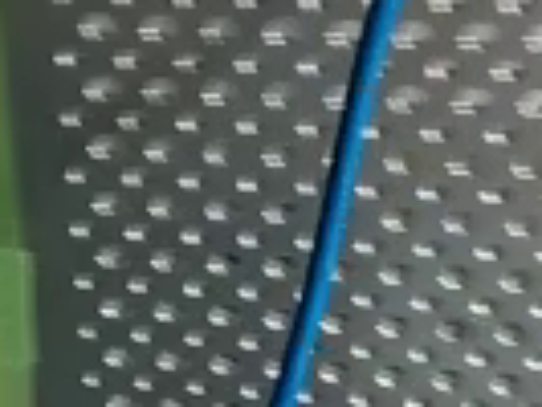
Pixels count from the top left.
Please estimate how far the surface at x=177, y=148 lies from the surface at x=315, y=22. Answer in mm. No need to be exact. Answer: 63
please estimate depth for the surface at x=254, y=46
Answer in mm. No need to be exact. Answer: 394
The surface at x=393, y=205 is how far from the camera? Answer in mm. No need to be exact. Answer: 405
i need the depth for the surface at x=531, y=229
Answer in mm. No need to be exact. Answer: 403
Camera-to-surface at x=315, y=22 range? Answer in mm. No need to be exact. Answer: 388
